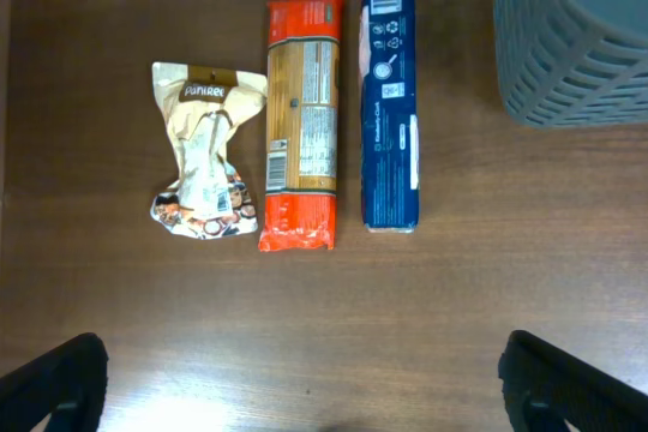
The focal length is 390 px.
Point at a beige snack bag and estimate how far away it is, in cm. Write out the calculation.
Position in the image: (210, 97)
Edge pixels: (198, 238), (210, 68)
Apparent span = sqrt((210 - 198)^2 + (238 - 68)^2) = 170 px
Actual span: about 21.6 cm
Depth = focal length * actual span / apparent span = 390 * 21.6 / 170 = 49.6 cm
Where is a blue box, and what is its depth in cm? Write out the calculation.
Position in the image: (388, 30)
Edge pixels: (361, 116), (415, 115)
Apparent span = sqrt((415 - 361)^2 + (116 - 115)^2) = 54 px
Actual span: about 5.3 cm
Depth = focal length * actual span / apparent span = 390 * 5.3 / 54 = 38.3 cm
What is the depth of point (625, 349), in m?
0.386
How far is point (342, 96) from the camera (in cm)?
47.3
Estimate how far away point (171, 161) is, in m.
0.517
